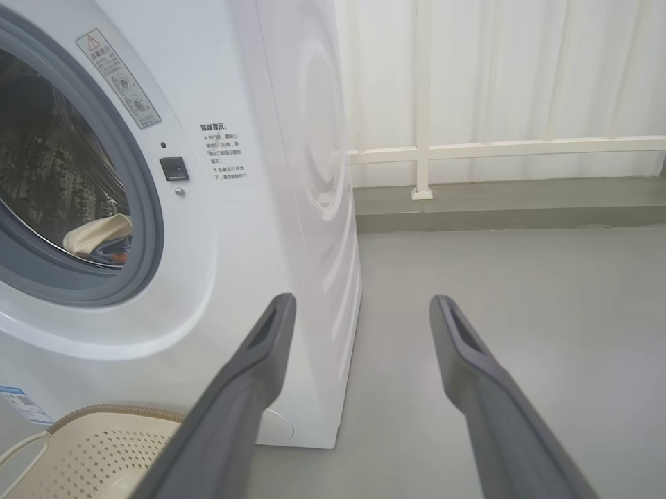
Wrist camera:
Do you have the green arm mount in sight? No.
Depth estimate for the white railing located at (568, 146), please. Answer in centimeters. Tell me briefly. 111.3 cm from the camera.
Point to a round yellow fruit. I can't answer that: there isn't a round yellow fruit in the photo.
